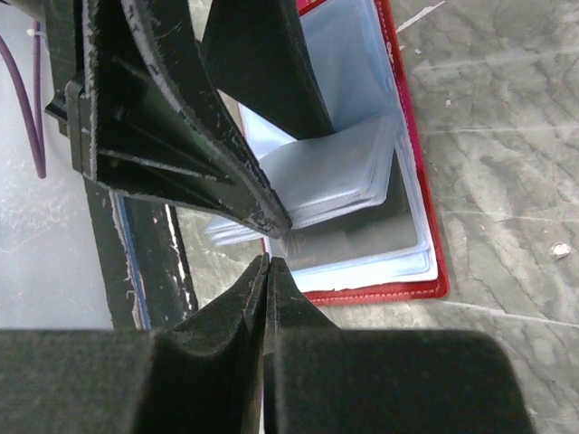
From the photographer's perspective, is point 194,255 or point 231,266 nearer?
point 231,266

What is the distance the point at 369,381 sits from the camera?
31 mm

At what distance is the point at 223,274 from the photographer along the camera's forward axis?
0.881 ft

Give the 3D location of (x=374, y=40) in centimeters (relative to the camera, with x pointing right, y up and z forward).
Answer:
(3.9, 8.2, 18.2)

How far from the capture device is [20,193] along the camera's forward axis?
1.626 feet

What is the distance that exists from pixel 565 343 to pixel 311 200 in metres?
0.112

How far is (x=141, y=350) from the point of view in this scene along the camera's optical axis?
32mm

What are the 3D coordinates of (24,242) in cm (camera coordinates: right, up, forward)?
(-34.0, -3.3, 49.4)

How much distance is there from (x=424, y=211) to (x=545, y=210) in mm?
47

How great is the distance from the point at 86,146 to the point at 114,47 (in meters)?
0.043

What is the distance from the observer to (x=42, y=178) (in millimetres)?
445

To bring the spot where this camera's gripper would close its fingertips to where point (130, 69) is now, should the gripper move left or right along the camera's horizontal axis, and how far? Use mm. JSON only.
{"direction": "left", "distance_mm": 38}

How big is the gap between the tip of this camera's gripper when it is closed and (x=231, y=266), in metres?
0.120

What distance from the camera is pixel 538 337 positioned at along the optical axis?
6.16 inches

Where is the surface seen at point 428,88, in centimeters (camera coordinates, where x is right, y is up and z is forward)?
(6.3, 5.9, 17.8)

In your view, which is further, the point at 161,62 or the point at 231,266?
the point at 231,266

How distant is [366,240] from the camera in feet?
0.618

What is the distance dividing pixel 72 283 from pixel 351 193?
0.372m

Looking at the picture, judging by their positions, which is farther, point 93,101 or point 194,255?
point 194,255

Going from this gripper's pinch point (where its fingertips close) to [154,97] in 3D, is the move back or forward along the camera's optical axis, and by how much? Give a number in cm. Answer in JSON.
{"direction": "back", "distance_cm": 2.4}

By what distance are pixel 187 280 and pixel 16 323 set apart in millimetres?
392

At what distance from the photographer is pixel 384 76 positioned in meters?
0.178

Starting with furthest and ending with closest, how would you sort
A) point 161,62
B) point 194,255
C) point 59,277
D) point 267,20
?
point 59,277, point 194,255, point 267,20, point 161,62

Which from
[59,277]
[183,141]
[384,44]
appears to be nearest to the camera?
[183,141]

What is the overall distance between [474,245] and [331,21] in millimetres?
126

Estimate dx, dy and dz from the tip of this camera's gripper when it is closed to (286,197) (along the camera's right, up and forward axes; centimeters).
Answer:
(0.6, 2.6, 2.4)

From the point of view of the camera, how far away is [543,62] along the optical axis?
0.151m
